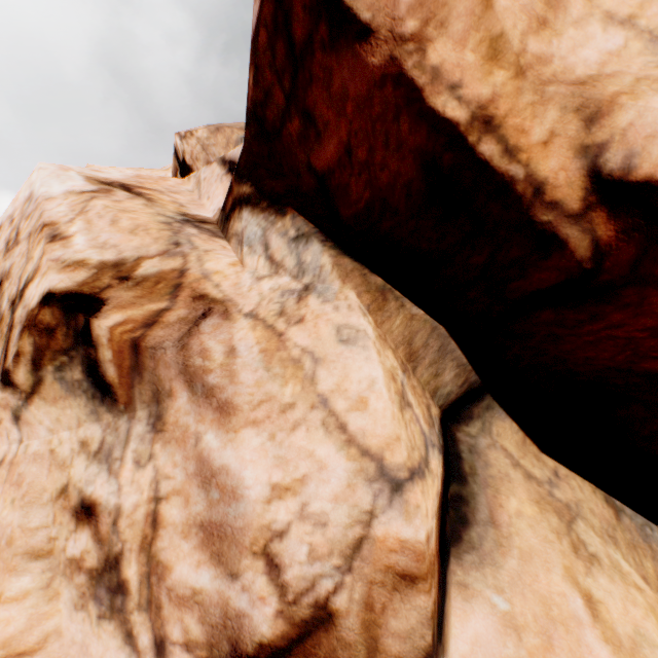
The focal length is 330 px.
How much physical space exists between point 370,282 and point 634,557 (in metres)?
4.23

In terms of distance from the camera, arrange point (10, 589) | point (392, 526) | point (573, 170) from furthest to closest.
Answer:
point (10, 589) > point (573, 170) > point (392, 526)

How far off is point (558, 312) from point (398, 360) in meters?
1.87

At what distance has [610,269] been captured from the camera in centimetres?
303

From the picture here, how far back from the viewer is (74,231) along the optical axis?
441cm

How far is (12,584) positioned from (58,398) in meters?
2.10

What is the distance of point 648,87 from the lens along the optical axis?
2812mm

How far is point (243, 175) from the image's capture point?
472cm

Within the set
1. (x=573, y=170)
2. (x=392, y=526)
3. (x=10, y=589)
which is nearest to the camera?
(x=392, y=526)

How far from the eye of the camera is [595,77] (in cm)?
298

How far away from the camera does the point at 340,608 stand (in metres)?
2.68

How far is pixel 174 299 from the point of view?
3.96 meters

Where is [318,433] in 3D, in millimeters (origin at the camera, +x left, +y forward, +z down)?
(100, 3039, 964)

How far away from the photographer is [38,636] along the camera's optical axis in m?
3.67

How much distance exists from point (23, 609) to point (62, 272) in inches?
150

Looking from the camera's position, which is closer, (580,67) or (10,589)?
(580,67)

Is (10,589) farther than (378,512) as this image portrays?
Yes

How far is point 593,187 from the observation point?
2953 millimetres

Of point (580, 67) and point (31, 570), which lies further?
point (31, 570)

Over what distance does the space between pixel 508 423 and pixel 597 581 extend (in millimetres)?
1745

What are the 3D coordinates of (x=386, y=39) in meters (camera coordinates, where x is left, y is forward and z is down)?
(-0.52, 3.01, -2.65)

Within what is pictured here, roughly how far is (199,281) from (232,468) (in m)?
2.35

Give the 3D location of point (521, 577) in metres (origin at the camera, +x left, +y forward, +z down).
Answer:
(-1.91, 3.27, 2.47)
